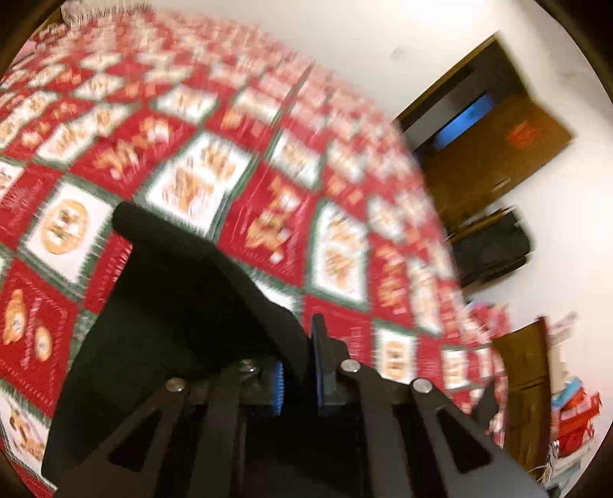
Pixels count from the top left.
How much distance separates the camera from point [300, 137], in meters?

0.374m.

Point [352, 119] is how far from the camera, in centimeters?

61.1cm.

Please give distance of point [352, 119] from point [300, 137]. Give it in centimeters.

35.9cm.

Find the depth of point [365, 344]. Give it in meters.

0.247m.

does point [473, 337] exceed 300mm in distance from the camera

Yes.

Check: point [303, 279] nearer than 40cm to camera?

Yes.

